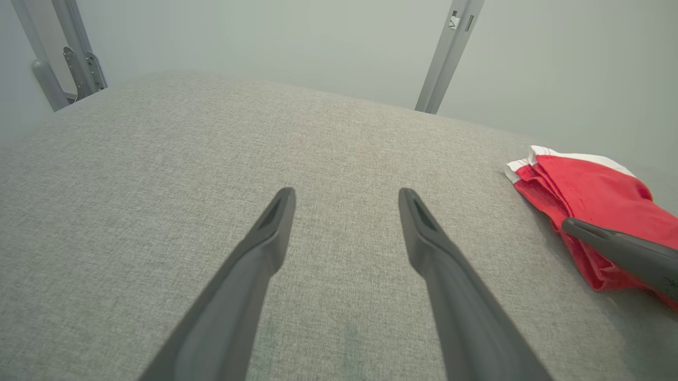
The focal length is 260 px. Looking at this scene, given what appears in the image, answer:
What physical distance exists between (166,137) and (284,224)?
9.61 inches

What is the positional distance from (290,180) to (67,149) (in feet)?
0.71

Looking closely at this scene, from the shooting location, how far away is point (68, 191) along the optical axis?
0.20 meters

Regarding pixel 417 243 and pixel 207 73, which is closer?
pixel 417 243

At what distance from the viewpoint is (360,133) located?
1.058 ft

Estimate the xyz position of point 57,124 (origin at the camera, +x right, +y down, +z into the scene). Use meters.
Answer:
(-0.312, -0.062, 0.267)

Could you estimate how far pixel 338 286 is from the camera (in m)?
0.17

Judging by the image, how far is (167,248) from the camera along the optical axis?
17.3 centimetres

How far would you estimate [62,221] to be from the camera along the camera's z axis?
6.87 inches

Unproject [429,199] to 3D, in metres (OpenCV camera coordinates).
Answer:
(0.085, 0.018, 0.245)

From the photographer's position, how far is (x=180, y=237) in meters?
0.18

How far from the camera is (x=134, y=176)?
0.704ft

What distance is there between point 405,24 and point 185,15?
565mm

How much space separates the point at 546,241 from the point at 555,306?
0.213 feet

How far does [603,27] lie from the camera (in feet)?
1.87

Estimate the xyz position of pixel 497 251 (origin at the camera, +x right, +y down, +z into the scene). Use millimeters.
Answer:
(130, 59, 211)

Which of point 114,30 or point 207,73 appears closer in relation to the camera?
point 207,73

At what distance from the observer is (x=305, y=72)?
0.71m

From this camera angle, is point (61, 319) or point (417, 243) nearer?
point (417, 243)

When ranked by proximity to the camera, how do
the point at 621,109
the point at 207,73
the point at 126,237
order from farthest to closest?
the point at 621,109 → the point at 207,73 → the point at 126,237

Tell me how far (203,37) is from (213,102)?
499 mm

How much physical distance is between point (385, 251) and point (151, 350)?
6.11 inches

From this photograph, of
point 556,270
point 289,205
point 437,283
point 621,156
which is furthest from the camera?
point 621,156
